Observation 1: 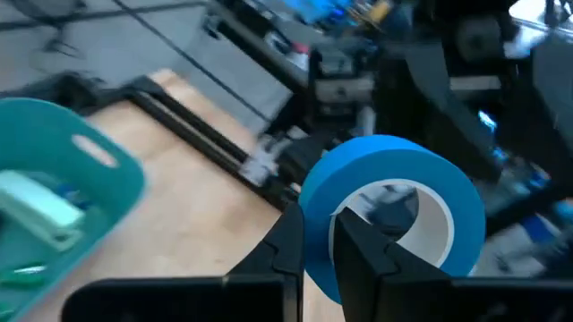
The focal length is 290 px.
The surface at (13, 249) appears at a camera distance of 0.341 metres.
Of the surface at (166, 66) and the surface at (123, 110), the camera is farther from the surface at (166, 66).
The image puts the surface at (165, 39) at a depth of 2.584 metres.
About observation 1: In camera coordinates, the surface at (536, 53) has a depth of 0.144 metres.
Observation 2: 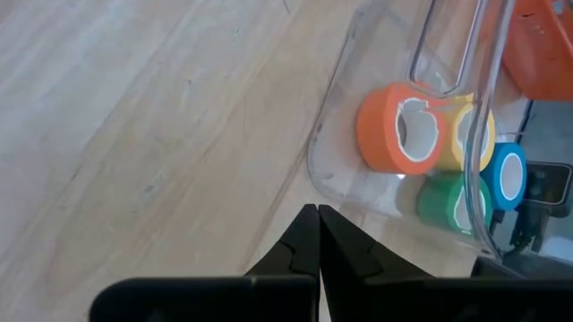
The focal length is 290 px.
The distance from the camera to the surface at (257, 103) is 0.164 metres.
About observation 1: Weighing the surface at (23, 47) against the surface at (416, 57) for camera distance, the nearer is the surface at (416, 57).
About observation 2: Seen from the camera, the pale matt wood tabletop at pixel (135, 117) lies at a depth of 0.134 metres.
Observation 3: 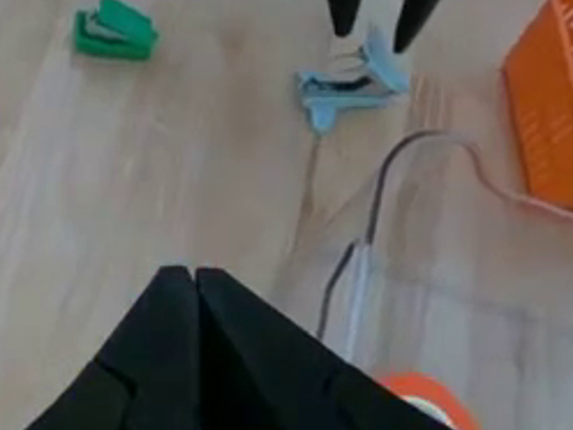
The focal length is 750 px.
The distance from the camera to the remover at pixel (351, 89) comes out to 0.402 metres.
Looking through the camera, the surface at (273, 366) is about 0.077 metres away.
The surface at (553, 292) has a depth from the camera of 0.413 metres.
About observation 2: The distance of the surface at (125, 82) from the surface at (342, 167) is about 0.135 metres.
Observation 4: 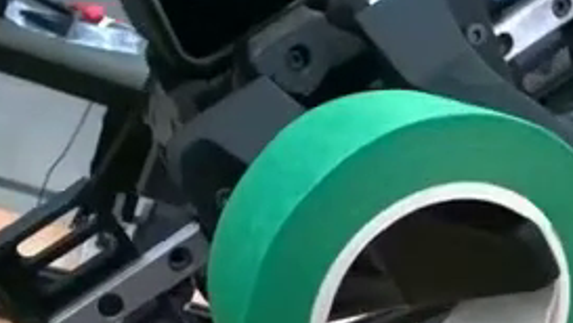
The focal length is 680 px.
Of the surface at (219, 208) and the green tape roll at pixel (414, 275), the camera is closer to the green tape roll at pixel (414, 275).
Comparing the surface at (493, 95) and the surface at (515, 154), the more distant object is the surface at (493, 95).
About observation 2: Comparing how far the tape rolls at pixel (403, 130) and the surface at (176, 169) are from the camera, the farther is the tape rolls at pixel (403, 130).
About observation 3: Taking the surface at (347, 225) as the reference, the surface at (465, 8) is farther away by 0.082 metres.
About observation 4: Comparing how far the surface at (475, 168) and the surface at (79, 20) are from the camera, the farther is the surface at (79, 20).
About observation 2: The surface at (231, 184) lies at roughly 0.158 metres from the camera.
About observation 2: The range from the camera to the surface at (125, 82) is 0.131 metres.
